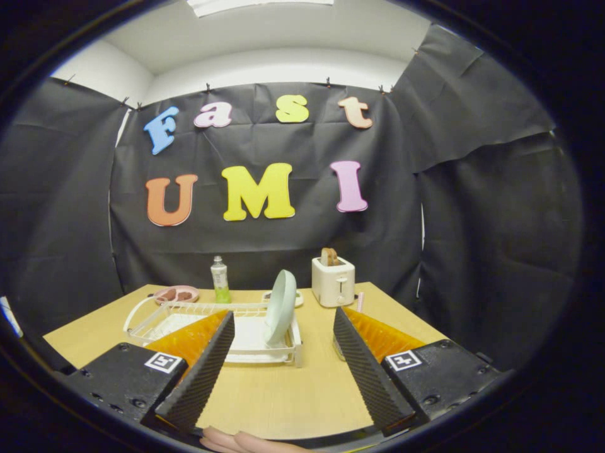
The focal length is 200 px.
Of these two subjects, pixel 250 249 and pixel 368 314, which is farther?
pixel 250 249

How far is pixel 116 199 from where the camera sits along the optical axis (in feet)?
2.56

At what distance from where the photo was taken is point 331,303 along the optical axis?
2.158ft

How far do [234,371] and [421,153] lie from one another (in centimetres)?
128.6

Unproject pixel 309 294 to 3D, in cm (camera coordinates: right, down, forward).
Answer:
(3.2, 33.0, 81.5)

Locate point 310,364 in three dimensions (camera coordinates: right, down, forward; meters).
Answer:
(0.026, 0.349, 0.347)

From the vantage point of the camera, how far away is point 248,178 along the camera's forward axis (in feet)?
3.08

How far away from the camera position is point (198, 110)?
881 mm

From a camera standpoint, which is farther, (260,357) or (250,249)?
(250,249)

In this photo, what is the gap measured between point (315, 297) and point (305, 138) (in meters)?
0.89

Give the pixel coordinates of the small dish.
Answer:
(282, 299)

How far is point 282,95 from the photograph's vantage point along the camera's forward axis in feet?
3.13

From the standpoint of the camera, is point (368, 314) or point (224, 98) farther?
point (224, 98)

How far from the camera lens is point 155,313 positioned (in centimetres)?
43.6

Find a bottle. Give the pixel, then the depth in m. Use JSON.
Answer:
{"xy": [220, 279], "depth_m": 0.684}

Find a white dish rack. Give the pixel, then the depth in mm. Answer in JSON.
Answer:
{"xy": [172, 321], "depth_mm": 473}

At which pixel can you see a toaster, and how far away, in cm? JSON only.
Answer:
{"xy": [333, 281], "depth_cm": 65.9}

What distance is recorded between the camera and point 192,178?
890 mm

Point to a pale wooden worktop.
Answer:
[268,396]

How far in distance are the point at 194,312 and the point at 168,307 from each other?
95 mm

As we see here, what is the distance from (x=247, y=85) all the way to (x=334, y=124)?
629 millimetres

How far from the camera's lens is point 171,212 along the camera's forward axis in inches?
34.30
